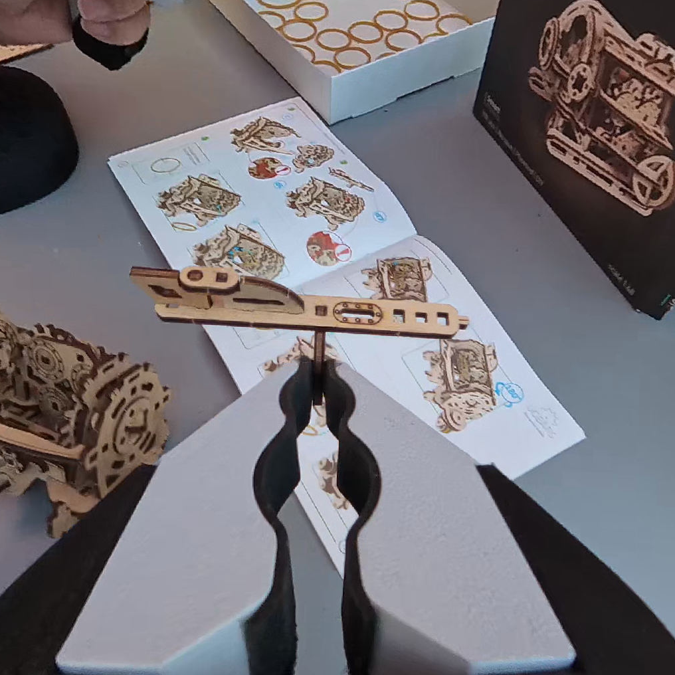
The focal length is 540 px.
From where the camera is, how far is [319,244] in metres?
0.32

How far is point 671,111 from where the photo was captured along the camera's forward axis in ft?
0.86

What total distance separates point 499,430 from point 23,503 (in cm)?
23.0

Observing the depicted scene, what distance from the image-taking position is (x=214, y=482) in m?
0.09

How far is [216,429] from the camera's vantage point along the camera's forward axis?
0.10 m

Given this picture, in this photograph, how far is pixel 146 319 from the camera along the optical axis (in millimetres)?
296

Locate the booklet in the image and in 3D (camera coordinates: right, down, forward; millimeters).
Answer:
[309, 214], at (-19, -69, 332)

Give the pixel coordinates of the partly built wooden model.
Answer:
(33,407)

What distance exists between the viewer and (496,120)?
384mm

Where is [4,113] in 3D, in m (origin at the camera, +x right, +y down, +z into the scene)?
(-0.213, -0.136, 0.358)

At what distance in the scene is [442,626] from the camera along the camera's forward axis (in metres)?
0.06

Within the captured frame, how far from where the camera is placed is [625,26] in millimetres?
274

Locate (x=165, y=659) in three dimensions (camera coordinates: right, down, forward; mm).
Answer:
(-21, 39, 59)
